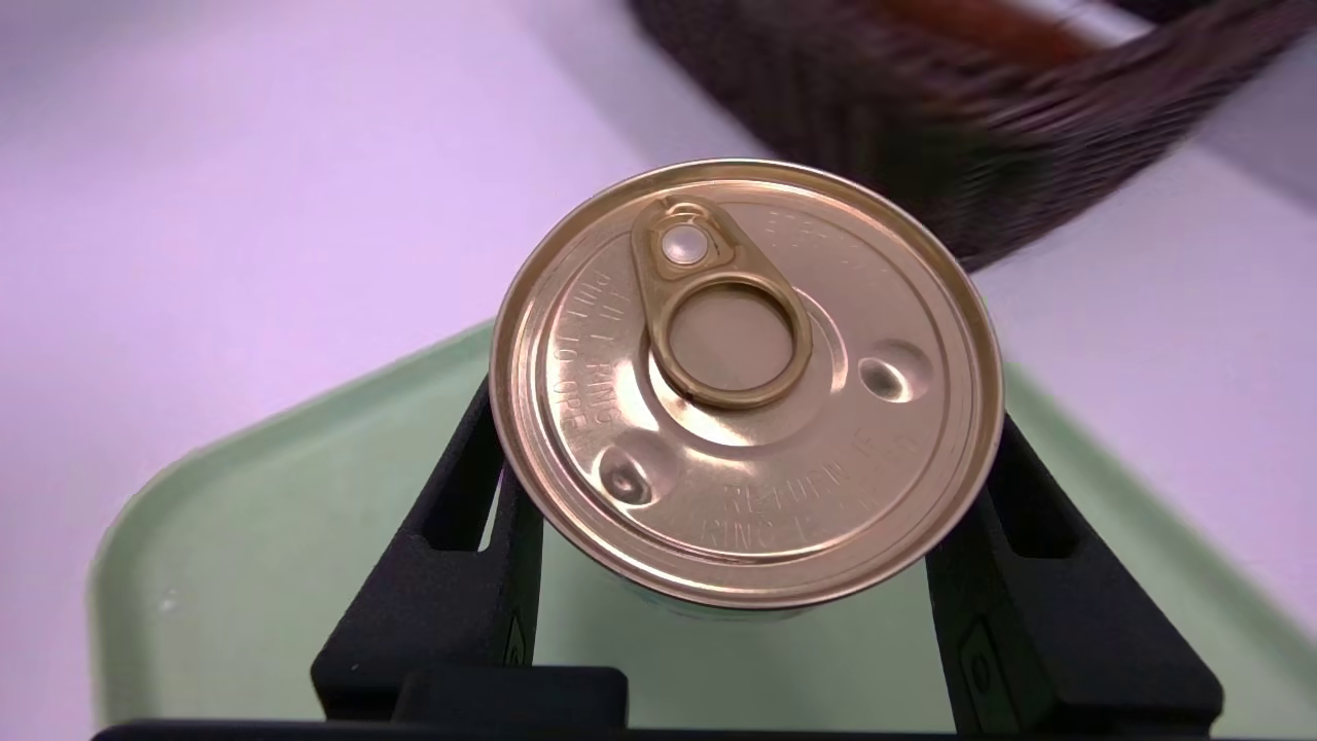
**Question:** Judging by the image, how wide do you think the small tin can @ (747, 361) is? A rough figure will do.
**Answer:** 7 centimetres

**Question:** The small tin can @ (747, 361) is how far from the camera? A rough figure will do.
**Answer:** 9 centimetres

